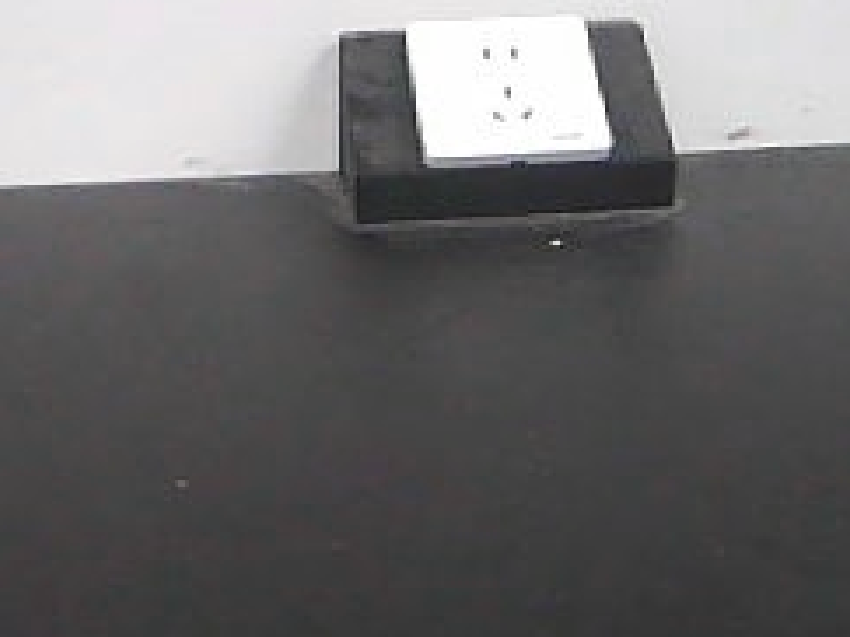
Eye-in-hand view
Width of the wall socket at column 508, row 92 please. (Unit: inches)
3.5 inches
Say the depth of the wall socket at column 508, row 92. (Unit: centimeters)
80.9 centimeters, roughly.
